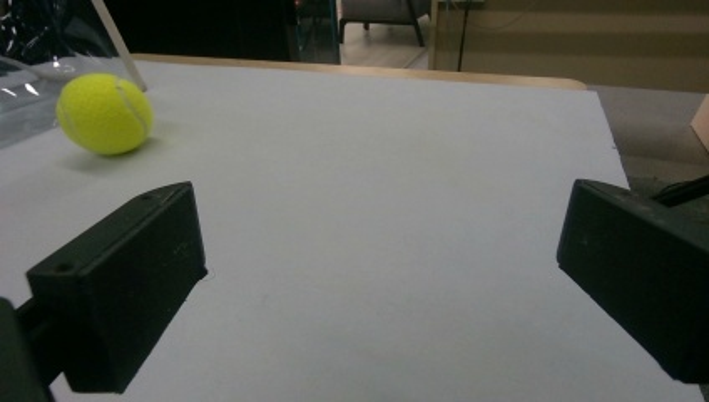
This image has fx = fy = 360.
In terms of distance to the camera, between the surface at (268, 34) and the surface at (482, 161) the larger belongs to the surface at (268, 34).
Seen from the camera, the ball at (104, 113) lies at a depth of 28.0cm.
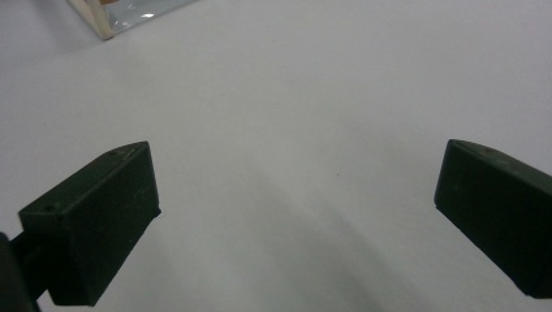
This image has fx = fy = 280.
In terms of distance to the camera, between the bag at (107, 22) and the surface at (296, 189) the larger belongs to the bag at (107, 22).
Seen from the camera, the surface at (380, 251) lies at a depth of 13.5cm.
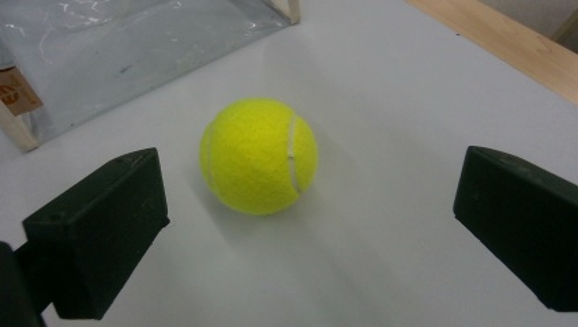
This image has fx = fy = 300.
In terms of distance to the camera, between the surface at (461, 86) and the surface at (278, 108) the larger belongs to the surface at (461, 86).
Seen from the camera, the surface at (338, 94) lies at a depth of 24.3cm.
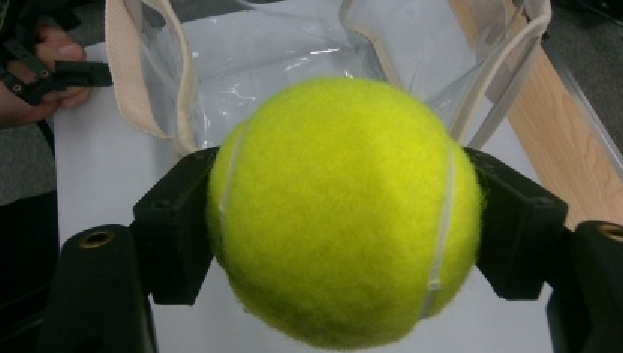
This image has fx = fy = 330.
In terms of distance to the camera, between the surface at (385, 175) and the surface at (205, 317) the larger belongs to the surface at (205, 317).
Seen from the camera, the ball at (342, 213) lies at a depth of 6.5cm.
